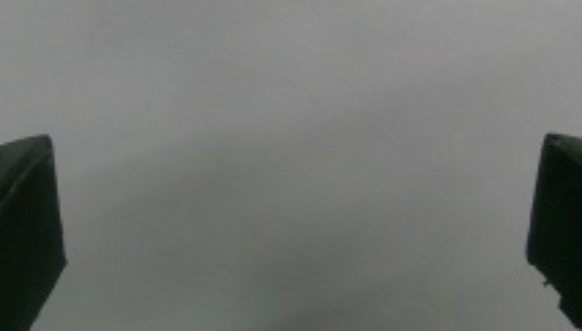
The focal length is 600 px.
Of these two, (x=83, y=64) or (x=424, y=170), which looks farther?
(x=424, y=170)

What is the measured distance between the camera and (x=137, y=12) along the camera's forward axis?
5.79 inches

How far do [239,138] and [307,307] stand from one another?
0.052 meters

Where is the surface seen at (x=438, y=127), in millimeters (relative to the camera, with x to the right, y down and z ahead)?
(41, -11, 170)

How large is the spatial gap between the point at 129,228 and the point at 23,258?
74 mm

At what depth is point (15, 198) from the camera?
8.0cm

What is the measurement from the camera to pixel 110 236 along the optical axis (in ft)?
0.511

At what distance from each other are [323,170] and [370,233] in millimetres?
23

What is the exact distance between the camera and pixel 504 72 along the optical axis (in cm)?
17.1

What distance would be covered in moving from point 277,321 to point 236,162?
0.047m

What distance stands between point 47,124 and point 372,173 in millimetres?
88

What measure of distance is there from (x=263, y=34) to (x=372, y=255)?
2.73 inches

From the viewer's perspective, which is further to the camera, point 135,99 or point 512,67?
point 512,67

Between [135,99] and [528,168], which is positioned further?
[528,168]

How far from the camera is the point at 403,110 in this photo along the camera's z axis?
167 millimetres

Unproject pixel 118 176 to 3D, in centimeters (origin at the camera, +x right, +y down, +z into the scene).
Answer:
(-4.5, 0.3, 15.3)

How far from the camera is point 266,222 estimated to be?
6.46 inches

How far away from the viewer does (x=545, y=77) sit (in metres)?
0.173

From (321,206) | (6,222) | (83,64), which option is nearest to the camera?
(6,222)

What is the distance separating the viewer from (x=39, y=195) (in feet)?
0.290

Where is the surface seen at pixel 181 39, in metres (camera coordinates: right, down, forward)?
(-0.029, -0.033, 0.151)

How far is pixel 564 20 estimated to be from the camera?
0.171m

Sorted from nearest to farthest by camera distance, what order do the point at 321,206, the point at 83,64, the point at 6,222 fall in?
the point at 6,222, the point at 83,64, the point at 321,206
